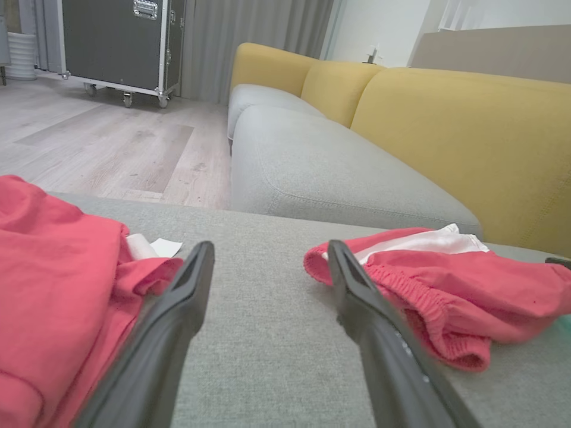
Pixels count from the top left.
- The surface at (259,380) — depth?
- around 16.5 cm
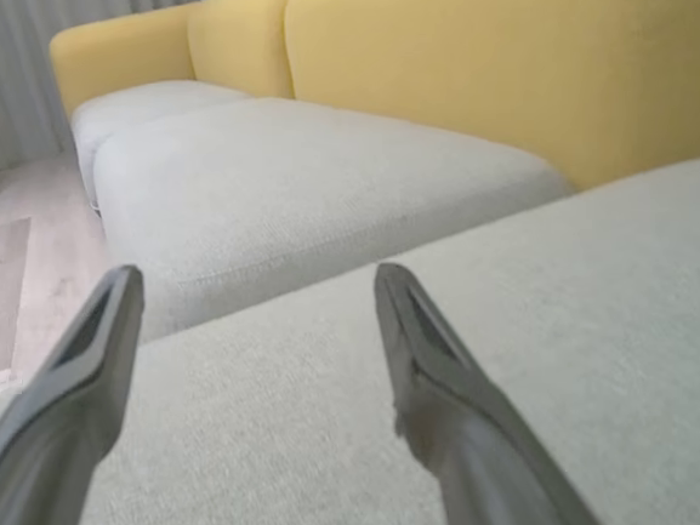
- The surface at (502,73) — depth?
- around 90.6 cm
